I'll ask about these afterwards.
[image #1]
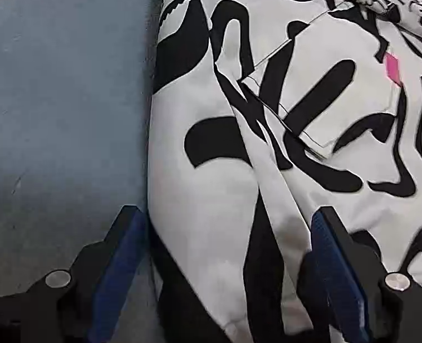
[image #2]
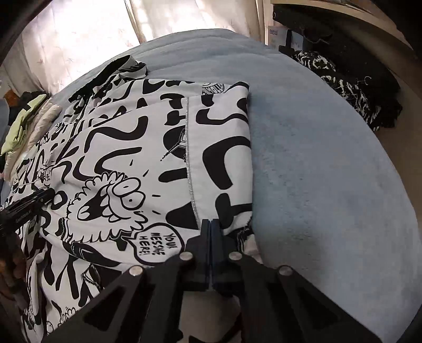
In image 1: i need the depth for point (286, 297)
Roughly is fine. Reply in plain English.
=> In camera coordinates, point (286, 297) has a depth of 12 cm.
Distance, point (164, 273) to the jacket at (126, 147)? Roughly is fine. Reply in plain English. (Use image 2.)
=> The estimated distance from the jacket at (126, 147) to point (164, 273) is 16 cm.
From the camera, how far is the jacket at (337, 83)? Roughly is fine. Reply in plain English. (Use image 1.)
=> The jacket at (337, 83) is at a depth of 19 cm.
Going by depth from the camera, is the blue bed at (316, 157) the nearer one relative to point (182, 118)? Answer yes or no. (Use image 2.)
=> yes
